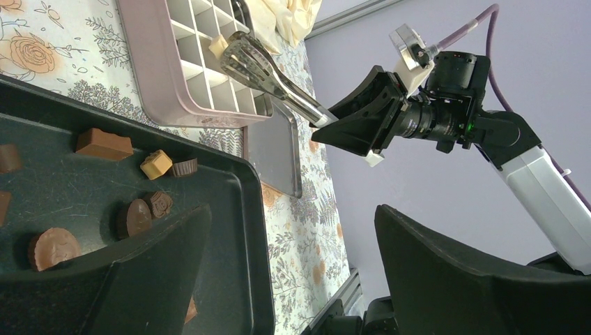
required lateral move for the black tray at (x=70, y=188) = Left
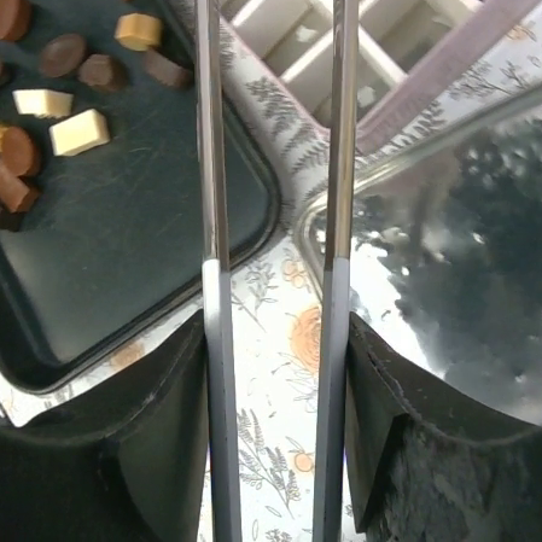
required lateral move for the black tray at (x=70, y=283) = Left
